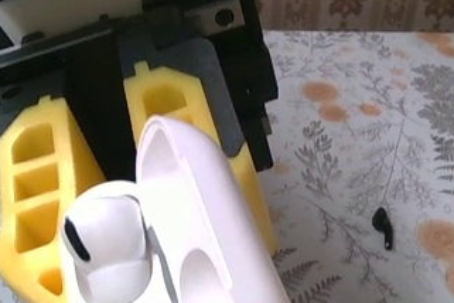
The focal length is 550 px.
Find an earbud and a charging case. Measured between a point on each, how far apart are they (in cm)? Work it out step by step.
Earbud: at (102, 234), depth: about 10.4 cm
Charging case: at (212, 296), depth: about 9.4 cm
Gap in the image plane: about 2.3 cm
Depth gap = 10.4 - 9.4 = 1.0 cm
Straight-line distance = sqrt(gap in the image plane^2 + depth gap^2) = sqrt(2.3^2 + 1.0^2) = 2.5 cm
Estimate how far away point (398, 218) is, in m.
0.426
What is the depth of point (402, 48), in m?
0.669
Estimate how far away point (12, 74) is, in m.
0.160
